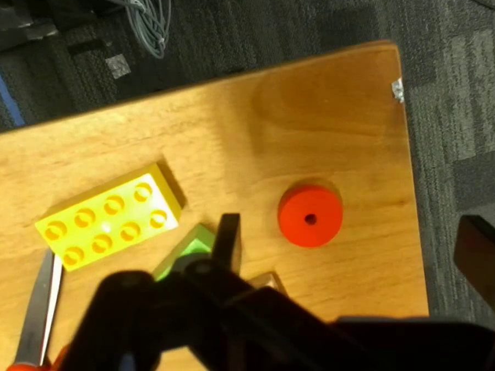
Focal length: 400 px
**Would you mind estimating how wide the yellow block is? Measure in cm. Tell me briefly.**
About 3.4cm.

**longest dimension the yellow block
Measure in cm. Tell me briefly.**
About 6.7cm.

